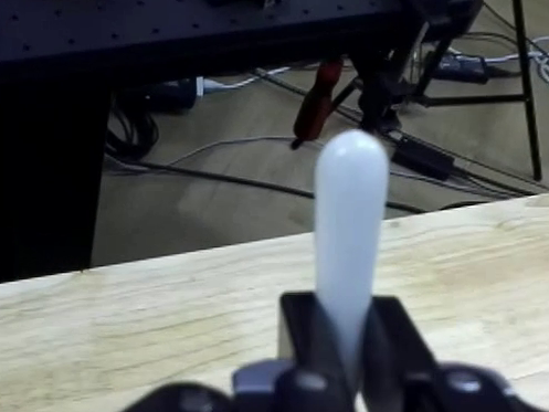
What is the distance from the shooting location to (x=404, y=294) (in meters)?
0.56

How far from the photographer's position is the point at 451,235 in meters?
0.61

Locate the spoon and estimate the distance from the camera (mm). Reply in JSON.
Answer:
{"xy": [350, 236], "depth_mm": 159}

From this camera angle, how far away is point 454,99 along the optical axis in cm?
174.2

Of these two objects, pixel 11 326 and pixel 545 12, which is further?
pixel 545 12

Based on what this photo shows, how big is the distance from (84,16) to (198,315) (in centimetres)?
21.9

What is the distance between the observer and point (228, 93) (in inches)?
66.00

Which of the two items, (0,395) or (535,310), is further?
(535,310)

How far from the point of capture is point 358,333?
16.5 centimetres

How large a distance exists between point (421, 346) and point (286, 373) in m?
0.03

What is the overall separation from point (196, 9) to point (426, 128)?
3.952 ft

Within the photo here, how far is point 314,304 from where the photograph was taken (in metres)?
0.16

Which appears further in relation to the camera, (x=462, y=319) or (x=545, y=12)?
(x=545, y=12)

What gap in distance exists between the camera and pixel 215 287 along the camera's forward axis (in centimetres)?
52.2

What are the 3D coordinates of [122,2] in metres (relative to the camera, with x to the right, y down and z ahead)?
(-0.108, -0.142, 0.570)

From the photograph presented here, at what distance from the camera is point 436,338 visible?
0.54 metres

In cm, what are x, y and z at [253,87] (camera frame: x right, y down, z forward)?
(-4.7, -24.4, 170.6)

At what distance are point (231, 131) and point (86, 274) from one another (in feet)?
3.69
